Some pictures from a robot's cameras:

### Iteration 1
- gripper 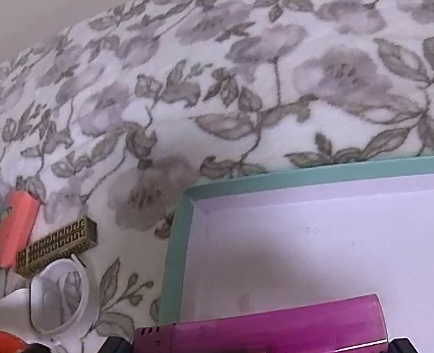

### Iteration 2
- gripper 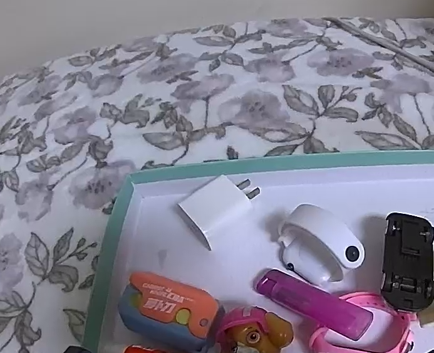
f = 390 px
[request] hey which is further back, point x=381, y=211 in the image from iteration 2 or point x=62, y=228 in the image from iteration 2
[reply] point x=62, y=228 in the image from iteration 2
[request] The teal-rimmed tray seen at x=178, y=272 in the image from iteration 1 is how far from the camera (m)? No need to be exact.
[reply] 0.21 m
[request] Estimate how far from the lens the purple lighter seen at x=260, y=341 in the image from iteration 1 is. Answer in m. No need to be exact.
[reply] 0.10 m
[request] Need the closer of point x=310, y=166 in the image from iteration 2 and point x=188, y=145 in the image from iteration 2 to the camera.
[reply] point x=310, y=166 in the image from iteration 2
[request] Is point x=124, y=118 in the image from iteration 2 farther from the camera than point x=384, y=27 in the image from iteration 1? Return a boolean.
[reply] true
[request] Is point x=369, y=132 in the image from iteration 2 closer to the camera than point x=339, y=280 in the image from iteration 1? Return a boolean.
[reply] false
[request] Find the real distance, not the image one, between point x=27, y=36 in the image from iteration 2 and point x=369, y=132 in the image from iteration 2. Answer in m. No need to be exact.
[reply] 0.57 m
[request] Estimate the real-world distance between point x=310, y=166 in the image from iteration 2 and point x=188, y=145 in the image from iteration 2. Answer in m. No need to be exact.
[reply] 0.12 m
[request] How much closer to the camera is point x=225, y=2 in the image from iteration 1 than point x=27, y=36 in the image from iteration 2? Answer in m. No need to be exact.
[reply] 0.21 m
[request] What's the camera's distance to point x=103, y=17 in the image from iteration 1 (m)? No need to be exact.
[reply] 0.47 m
